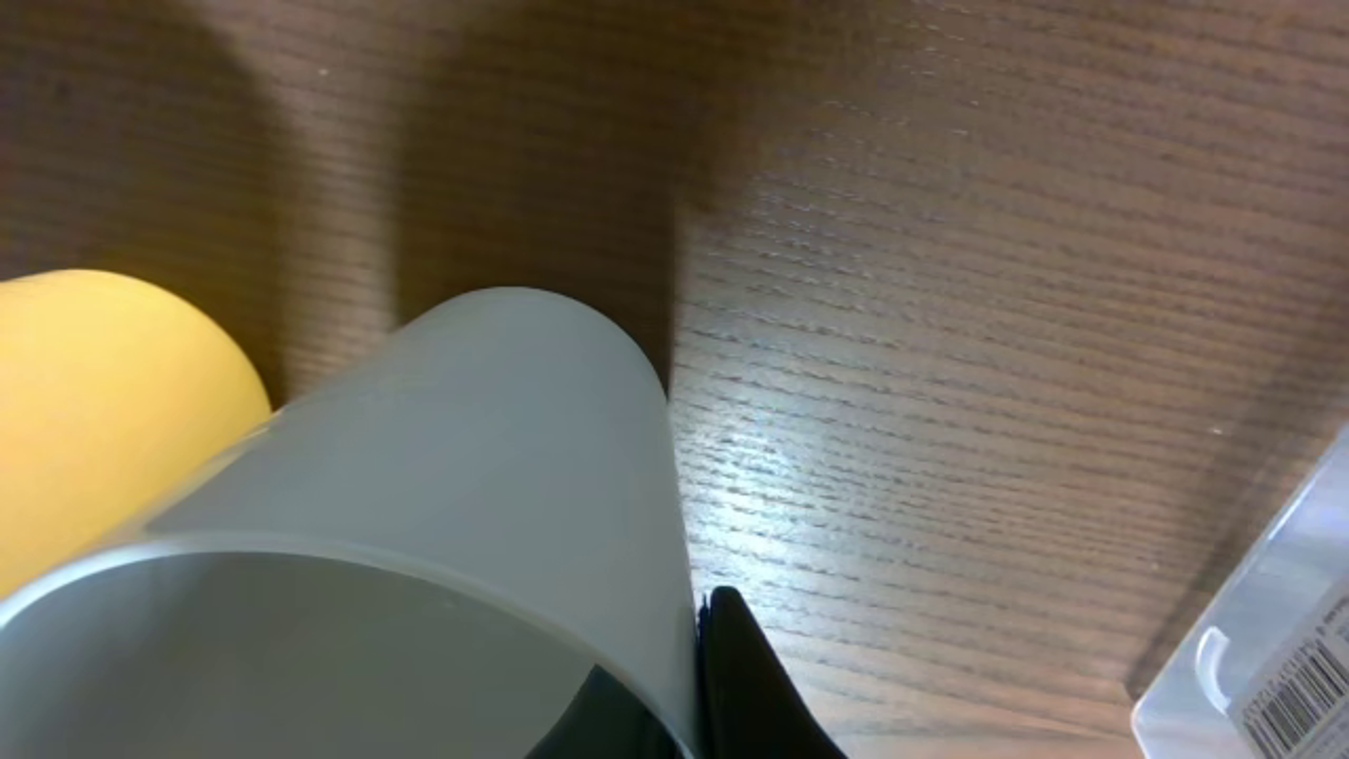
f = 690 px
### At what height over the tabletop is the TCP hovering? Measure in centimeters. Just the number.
5.4

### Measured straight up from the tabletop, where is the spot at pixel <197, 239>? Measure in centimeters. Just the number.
0.0

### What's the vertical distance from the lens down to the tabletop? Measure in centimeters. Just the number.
12.0

